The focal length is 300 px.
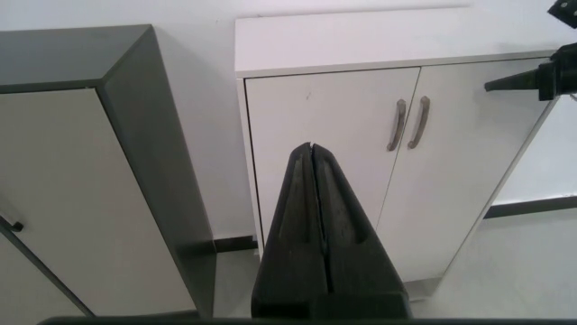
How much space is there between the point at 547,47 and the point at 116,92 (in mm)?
706

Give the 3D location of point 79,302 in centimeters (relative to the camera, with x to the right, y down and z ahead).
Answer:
(-53.3, 34.9, 74.5)

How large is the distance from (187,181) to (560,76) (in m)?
0.791

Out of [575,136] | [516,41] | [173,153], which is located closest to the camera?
[516,41]

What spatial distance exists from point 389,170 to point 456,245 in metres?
0.444

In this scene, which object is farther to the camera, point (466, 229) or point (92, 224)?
point (466, 229)

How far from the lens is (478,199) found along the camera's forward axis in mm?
735

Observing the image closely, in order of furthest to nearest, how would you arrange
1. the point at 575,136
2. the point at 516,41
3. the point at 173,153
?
the point at 575,136 → the point at 173,153 → the point at 516,41

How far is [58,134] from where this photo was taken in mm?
436

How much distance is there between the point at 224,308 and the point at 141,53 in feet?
2.828

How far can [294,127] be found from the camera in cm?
52.7

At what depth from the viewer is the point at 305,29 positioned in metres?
0.570

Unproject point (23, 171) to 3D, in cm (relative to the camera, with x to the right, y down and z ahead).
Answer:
(-42.7, 0.8, 47.0)

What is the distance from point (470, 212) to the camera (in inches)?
30.30

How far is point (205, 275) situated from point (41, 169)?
0.608 m

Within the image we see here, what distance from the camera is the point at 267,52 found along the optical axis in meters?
0.495

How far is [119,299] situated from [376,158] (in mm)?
745

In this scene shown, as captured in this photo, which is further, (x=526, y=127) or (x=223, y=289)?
(x=223, y=289)

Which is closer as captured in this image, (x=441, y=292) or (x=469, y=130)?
(x=469, y=130)

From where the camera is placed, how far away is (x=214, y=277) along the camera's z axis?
107.7cm

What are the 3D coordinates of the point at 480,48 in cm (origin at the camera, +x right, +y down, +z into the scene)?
(32.9, -20.1, 49.7)

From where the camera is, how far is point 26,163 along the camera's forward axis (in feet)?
1.517

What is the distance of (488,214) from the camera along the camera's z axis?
1.223 meters
